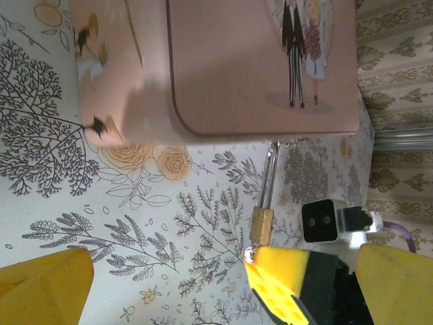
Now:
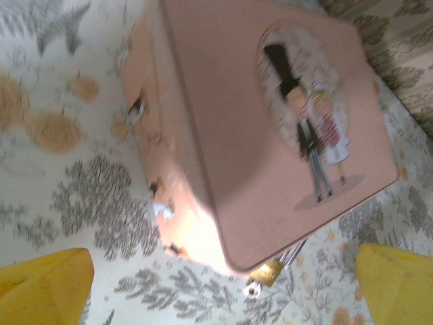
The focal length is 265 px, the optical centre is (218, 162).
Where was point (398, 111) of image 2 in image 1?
hidden
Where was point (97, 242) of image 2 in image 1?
[1, 168]
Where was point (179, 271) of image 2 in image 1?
[118, 220]
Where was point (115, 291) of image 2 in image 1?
[24, 237]
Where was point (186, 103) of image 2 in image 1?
out of view
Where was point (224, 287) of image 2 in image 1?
[170, 242]
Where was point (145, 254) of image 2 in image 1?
[73, 194]
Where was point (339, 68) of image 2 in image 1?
[333, 10]
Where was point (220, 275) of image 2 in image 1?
[167, 230]
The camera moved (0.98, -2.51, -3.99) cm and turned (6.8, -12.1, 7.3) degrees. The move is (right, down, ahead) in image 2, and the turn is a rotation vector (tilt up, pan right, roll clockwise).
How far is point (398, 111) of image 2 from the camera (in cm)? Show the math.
Match in image 1: hidden, so can't triangulate
Depth by eye ≈ 54.3 cm
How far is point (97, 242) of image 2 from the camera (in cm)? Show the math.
Match in image 1: (1, 168)
Lens distortion: small
Corrected for the turn = (1, 168) rotated by (-6.8, 12.1, -7.3) degrees = (83, 218)
Shift in y = 218 - 242 = -24 px
Pixels from centre = 218 - 162 = 56 px
Depth = (focal length * move down - pixels from centre * move ahead) / shift = (265 * (-2.51) - 56 * (-3.99)) / (-24) = (-665.15 - (-223.44)) / (-24) = -441.71 / (-24) = 18.4 cm
